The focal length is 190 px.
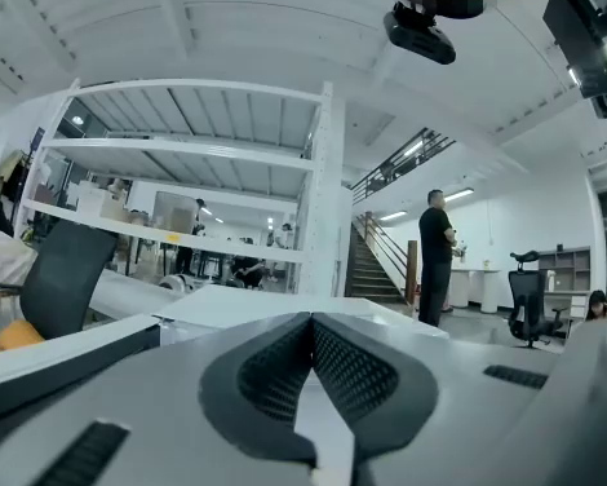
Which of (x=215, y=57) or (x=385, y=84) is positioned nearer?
(x=215, y=57)

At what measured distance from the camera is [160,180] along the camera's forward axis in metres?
1.256

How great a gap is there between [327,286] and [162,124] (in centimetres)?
172.5

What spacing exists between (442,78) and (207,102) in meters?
2.175

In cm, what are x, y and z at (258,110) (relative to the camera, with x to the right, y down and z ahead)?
(-27.7, -80.0, 100.7)

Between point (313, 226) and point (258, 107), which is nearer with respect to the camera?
point (313, 226)

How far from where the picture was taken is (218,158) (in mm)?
872

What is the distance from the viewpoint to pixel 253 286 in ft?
10.081

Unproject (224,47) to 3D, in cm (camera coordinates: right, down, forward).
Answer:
(-80.0, -188.1, 127.0)

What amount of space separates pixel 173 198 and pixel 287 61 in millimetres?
1614

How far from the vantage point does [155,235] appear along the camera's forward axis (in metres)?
0.721

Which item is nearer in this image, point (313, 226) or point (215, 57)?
point (313, 226)

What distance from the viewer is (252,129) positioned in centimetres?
122.0

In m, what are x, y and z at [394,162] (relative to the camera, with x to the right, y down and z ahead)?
(2.504, -2.178, 4.723)

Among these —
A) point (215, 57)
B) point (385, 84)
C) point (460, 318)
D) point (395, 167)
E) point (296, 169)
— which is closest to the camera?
point (296, 169)

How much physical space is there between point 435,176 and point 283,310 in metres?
4.201

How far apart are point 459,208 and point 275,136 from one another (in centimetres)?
422.9

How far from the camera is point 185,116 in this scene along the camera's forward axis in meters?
1.073

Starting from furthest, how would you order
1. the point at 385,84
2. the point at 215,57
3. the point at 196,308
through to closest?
the point at 385,84, the point at 215,57, the point at 196,308

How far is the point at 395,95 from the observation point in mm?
1515

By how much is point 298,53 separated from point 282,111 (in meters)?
1.072

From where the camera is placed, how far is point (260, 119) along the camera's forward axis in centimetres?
109.6

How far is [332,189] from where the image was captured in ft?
4.245
